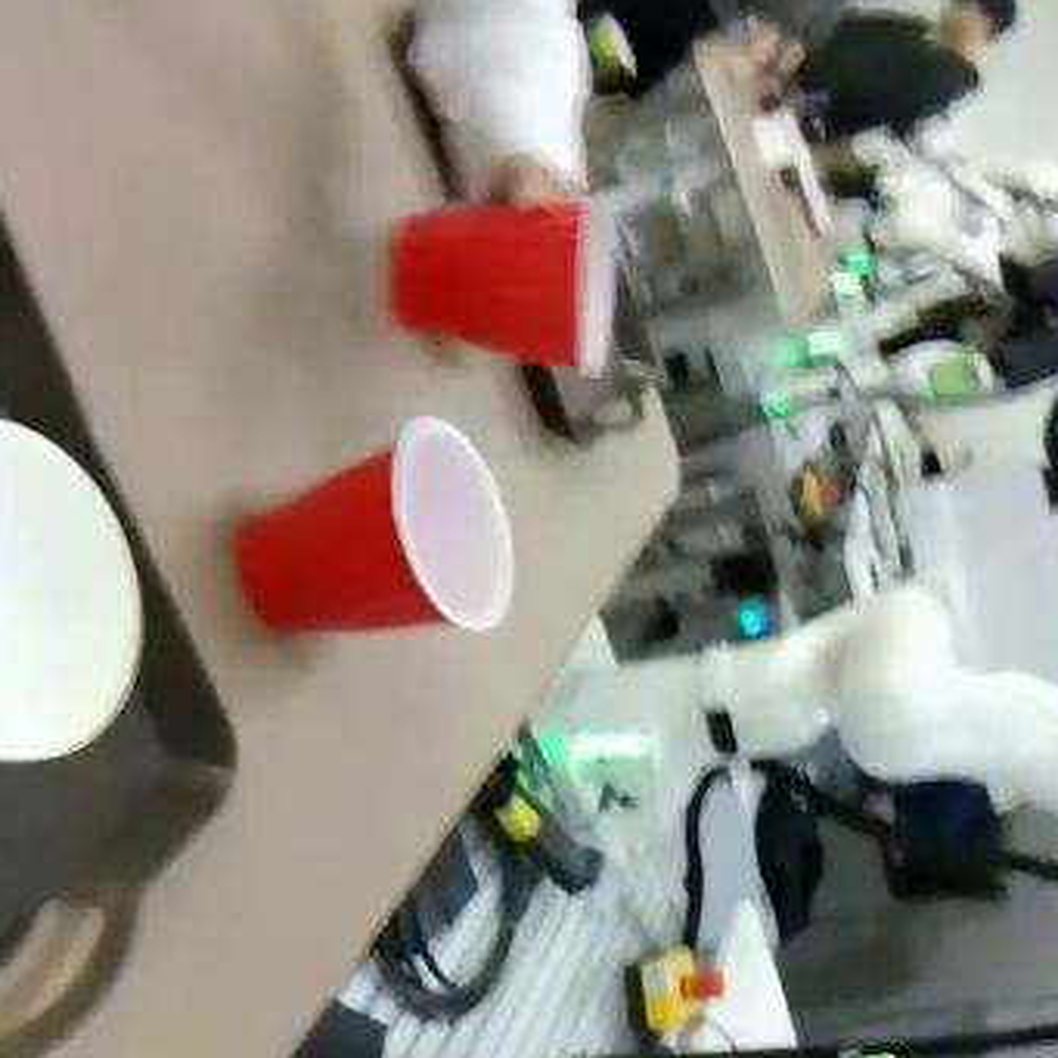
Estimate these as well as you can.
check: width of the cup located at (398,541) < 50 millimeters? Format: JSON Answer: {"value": false}
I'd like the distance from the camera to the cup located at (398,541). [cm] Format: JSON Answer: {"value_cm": 47.3}
